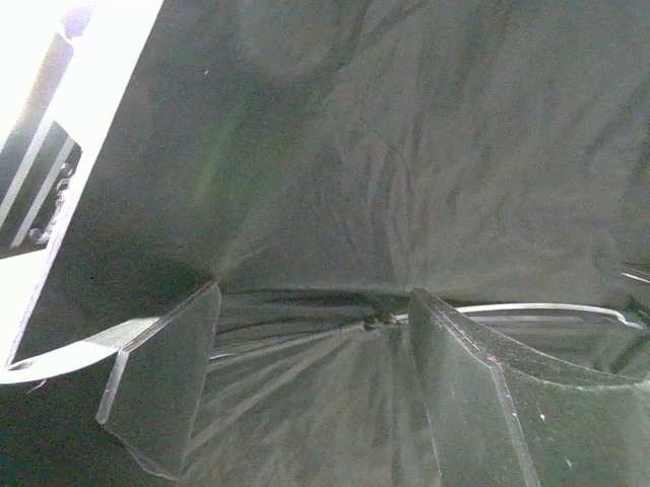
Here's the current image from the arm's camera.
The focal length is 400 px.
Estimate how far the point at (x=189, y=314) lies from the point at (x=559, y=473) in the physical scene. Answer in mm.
About 94 mm.

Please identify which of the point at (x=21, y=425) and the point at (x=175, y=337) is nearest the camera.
The point at (x=21, y=425) is closer.

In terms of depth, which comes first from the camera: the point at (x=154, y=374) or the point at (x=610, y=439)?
That's the point at (x=610, y=439).

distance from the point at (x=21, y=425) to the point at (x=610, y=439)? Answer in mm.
Close to 77 mm.

